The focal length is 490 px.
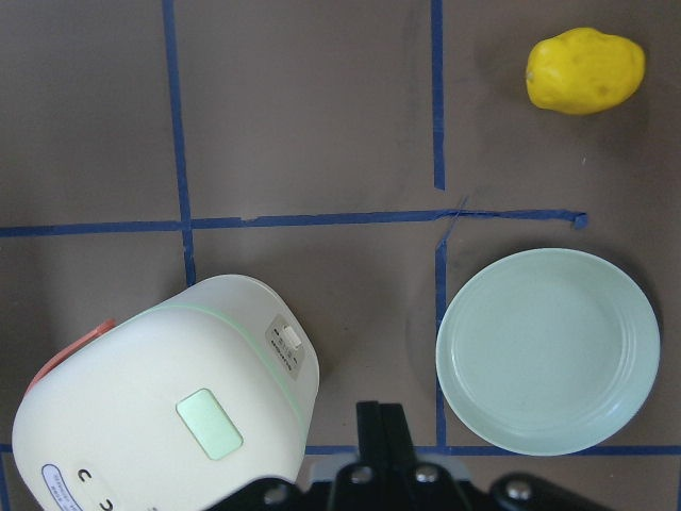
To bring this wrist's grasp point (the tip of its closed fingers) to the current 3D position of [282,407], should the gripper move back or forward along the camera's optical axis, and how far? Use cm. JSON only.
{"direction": "forward", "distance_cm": 16.7}

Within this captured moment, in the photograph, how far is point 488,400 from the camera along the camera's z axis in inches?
18.78

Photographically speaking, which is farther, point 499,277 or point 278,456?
point 499,277

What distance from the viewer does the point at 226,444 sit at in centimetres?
31.1

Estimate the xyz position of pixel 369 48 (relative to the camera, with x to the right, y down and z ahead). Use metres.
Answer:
(0.020, -0.182, 0.440)

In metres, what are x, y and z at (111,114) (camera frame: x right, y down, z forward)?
(-0.224, -0.131, 0.467)

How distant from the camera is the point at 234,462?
313 millimetres

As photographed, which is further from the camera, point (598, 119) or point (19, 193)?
point (19, 193)

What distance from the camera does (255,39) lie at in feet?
1.463

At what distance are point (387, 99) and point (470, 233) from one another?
14.5 centimetres

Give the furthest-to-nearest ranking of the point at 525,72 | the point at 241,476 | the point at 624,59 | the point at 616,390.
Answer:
1. the point at 616,390
2. the point at 525,72
3. the point at 624,59
4. the point at 241,476

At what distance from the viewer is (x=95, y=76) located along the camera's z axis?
461 millimetres

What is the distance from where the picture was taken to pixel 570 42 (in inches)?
14.93

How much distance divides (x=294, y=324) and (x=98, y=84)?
29.1cm

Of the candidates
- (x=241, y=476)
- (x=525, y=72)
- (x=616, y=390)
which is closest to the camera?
(x=241, y=476)

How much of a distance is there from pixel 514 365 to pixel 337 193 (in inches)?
9.29

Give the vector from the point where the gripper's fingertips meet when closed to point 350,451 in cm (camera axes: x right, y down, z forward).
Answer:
(-0.7, 14.6, 34.7)

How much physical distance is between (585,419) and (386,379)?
0.635 feet

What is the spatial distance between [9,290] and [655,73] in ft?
2.144

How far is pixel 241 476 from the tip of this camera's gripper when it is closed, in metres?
0.192

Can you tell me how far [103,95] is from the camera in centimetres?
46.4

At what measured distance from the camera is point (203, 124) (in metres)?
0.462

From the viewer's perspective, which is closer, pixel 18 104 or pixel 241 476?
pixel 241 476

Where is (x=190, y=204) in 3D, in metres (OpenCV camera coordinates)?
(-0.151, -0.046, 0.476)

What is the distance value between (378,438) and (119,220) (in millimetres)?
428

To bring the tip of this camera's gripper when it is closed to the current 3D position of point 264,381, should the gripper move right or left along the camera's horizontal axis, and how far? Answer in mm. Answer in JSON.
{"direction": "left", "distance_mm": 65}

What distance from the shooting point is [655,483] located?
0.487m
